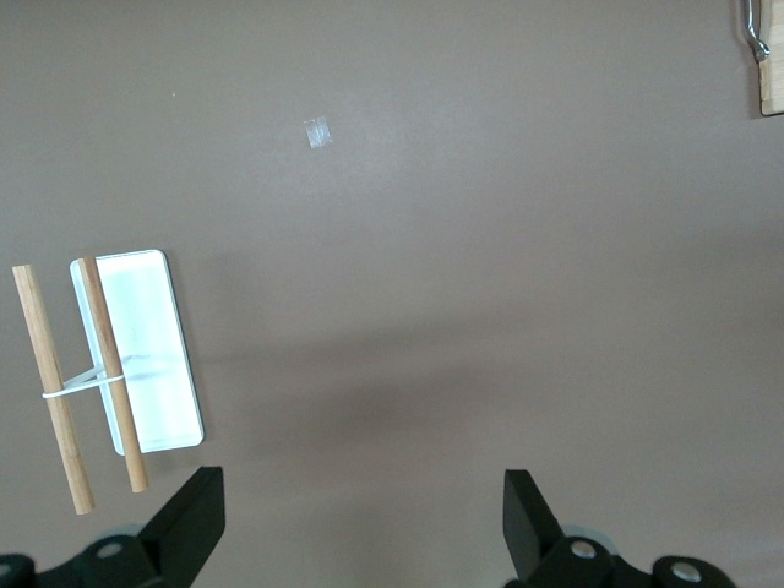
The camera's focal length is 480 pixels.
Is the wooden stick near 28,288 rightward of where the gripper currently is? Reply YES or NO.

NO

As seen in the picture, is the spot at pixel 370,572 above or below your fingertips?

below

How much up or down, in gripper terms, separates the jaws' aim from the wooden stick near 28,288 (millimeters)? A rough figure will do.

up: 50

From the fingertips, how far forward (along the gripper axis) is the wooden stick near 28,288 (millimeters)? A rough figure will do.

255

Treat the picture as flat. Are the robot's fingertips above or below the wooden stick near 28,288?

below

